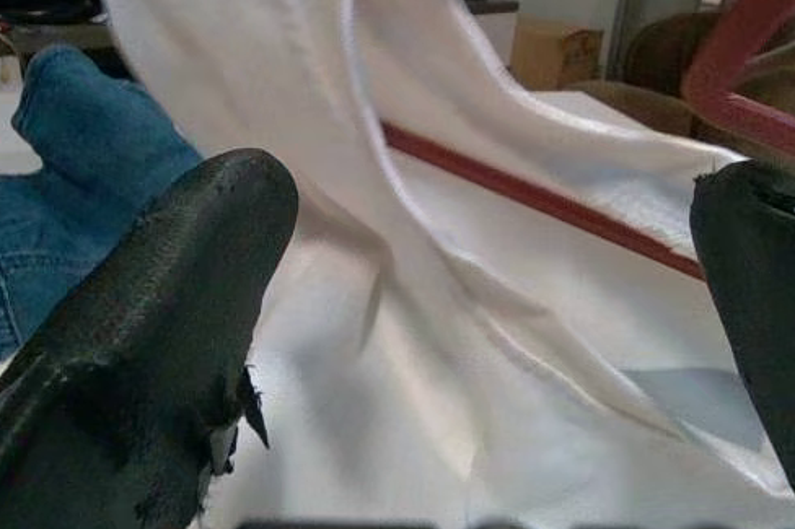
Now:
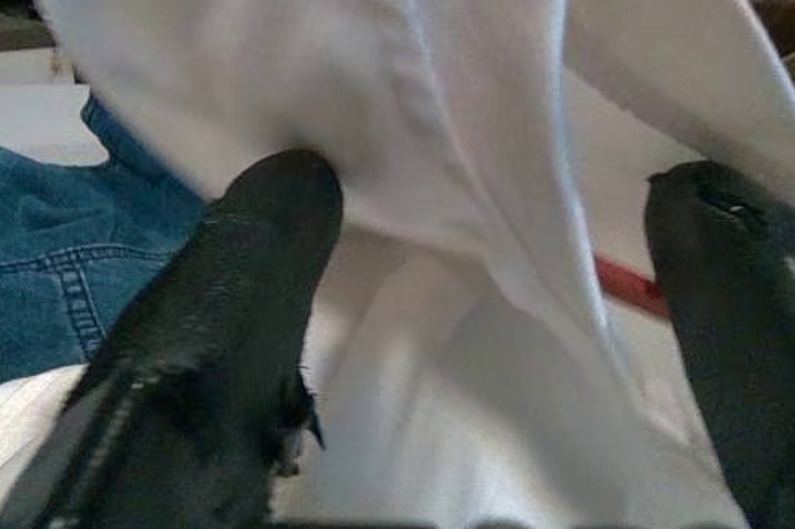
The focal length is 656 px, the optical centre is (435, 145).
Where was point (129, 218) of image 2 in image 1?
[58, 226]
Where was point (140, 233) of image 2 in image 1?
[69, 241]
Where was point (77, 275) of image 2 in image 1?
out of view
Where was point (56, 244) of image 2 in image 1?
out of view
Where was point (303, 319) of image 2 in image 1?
on the gripper
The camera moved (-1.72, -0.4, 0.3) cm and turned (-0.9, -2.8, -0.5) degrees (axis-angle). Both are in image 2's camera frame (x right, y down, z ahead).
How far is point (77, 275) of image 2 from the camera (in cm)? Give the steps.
Same point in image 1: out of view, so can't triangulate
Depth ≈ 27.6 cm
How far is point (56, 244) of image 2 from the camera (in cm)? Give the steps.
Same point in image 1: out of view, so can't triangulate
Depth ≈ 29.0 cm
